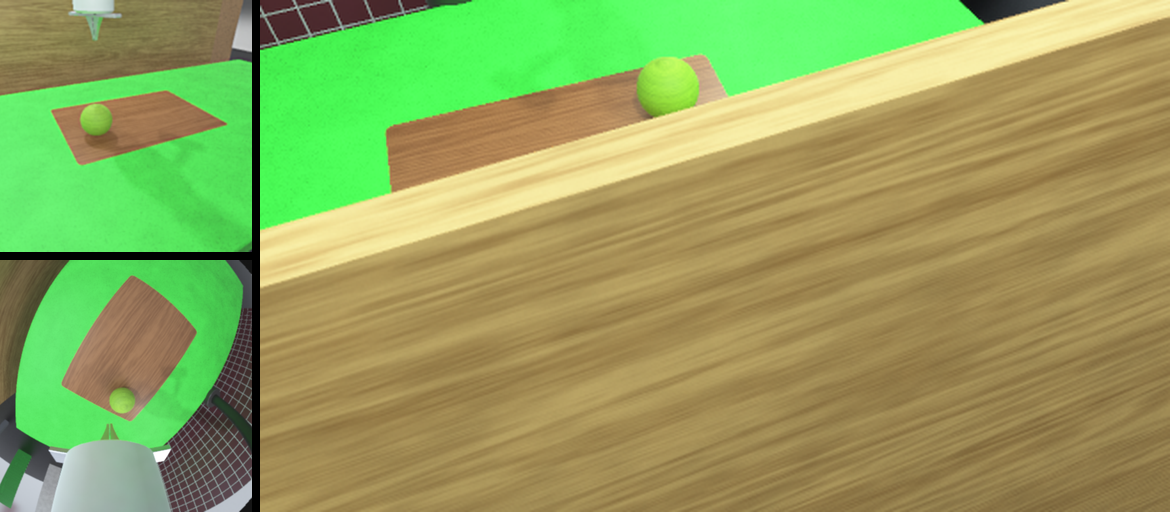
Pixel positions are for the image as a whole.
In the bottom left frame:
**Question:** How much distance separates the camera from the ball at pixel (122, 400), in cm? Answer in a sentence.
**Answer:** The estimated depth of the ball at pixel (122, 400) from the camera is 25.6 centimetres.

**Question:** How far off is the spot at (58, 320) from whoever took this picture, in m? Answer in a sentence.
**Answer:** The estimated depth of the spot at (58, 320) from the camera is 0.212 metres.

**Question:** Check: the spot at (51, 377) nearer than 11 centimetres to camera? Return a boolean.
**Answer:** False

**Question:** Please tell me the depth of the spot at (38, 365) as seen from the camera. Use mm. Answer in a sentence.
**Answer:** The camera is separated from the spot at (38, 365) by 245 millimetres.

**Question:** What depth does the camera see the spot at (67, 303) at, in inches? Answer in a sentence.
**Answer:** The spot at (67, 303) is at a depth of 7.8 inches.

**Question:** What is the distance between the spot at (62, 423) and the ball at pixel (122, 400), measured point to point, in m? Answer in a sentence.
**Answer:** A string stretched from the spot at (62, 423) to the ball at pixel (122, 400) would measure 0.244 metres.

